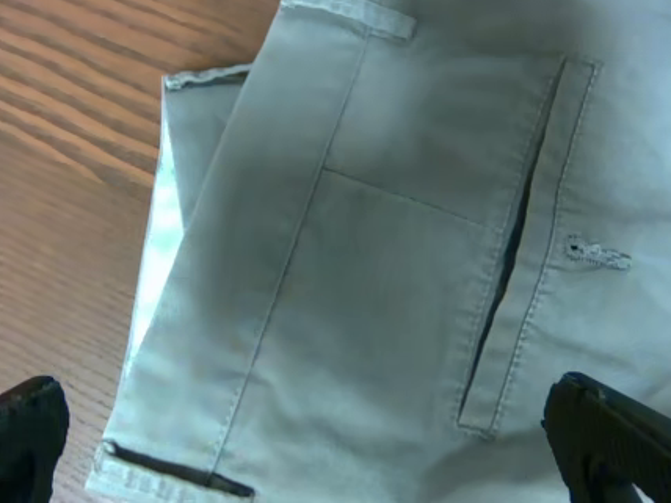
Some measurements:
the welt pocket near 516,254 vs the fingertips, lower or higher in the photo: higher
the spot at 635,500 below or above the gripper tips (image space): below
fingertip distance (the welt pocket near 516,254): 106 mm
